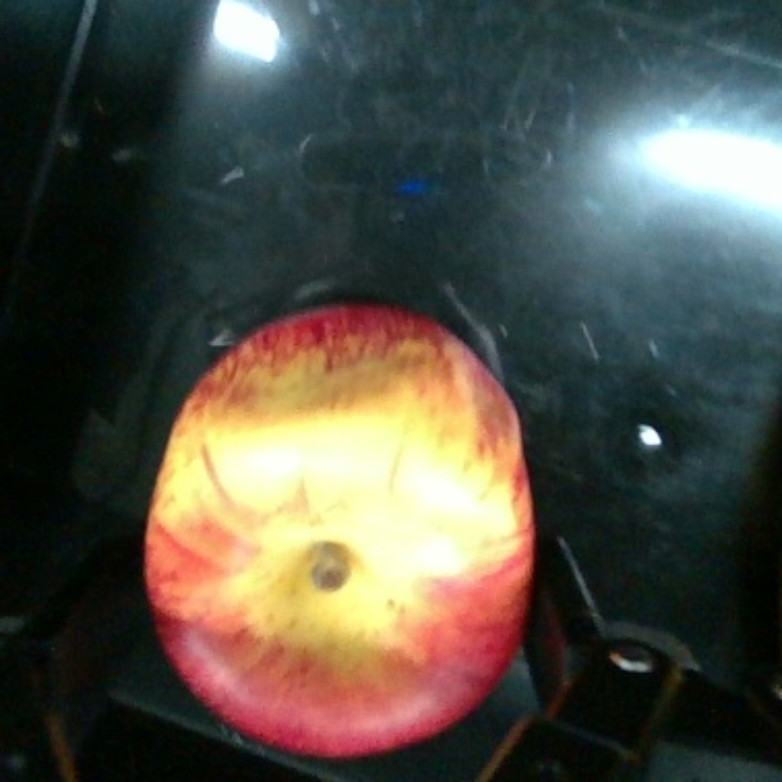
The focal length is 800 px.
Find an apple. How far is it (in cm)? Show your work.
Position in the image: (338, 559)
Endpoints: (147, 531), (532, 531)
Size in the image = 532 - 147 = 385 px
Real size ≈ 6.3 cm
Depth = focal length × real size / size in the image = 800 × 6.3 / 385 = 13.1 cm
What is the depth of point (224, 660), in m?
0.128
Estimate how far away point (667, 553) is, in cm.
18.5
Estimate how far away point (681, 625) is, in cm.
18.7
